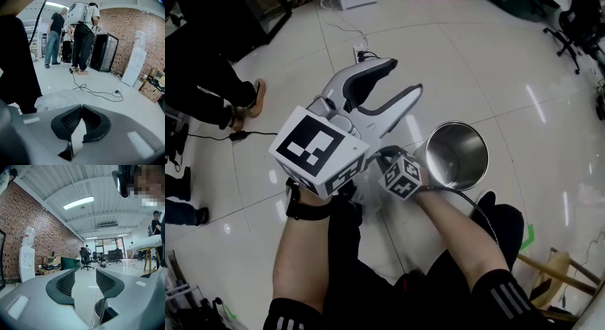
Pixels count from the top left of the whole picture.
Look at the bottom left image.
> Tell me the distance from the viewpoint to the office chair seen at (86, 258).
~2379 millimetres.
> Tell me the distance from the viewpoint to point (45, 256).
~1461 millimetres.
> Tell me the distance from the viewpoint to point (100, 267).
~2544 millimetres.
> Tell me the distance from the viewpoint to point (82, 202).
~1359 millimetres.
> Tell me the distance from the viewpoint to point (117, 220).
~2614 millimetres.
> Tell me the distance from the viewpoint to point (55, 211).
~1959 millimetres.
